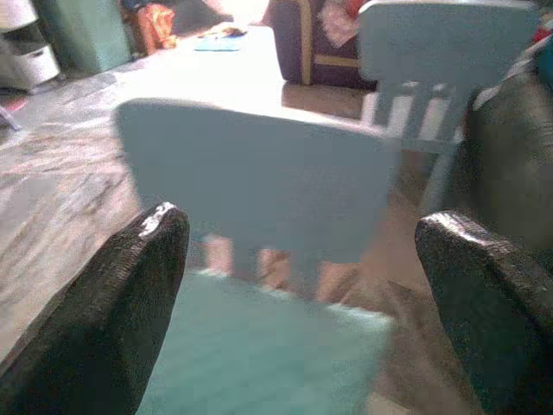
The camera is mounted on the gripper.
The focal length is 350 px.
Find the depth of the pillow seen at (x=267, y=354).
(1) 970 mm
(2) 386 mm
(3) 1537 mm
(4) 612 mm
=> 2
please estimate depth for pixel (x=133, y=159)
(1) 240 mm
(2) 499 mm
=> 2
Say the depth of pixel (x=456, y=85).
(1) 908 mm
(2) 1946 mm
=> 1
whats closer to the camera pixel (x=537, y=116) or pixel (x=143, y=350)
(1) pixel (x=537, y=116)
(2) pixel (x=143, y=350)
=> 2
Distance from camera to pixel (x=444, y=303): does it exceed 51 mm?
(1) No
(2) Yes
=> 2
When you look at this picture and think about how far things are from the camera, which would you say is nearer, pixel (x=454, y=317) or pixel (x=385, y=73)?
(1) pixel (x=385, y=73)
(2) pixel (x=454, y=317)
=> 2
